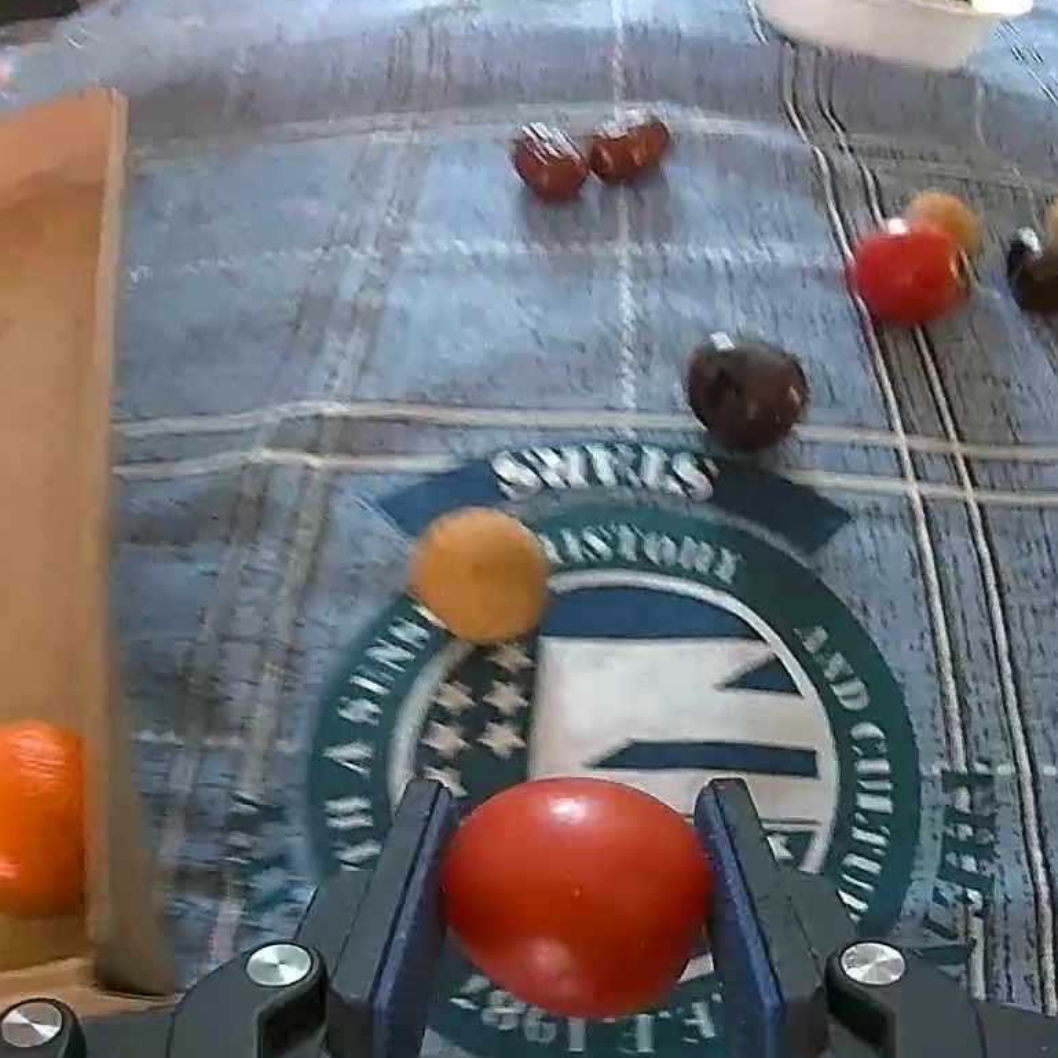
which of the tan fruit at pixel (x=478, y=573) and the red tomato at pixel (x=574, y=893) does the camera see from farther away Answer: Between the red tomato at pixel (x=574, y=893) and the tan fruit at pixel (x=478, y=573), the one that lies farther from the camera is the tan fruit.
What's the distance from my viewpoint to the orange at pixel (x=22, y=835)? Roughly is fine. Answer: The orange at pixel (x=22, y=835) appears at a camera distance of 11 cm.
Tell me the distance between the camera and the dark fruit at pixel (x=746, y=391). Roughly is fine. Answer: The dark fruit at pixel (x=746, y=391) is at a depth of 18 cm.
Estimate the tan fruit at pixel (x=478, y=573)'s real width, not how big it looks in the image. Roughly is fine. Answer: To fit around the tan fruit at pixel (x=478, y=573), the fingers should spread 3 cm.
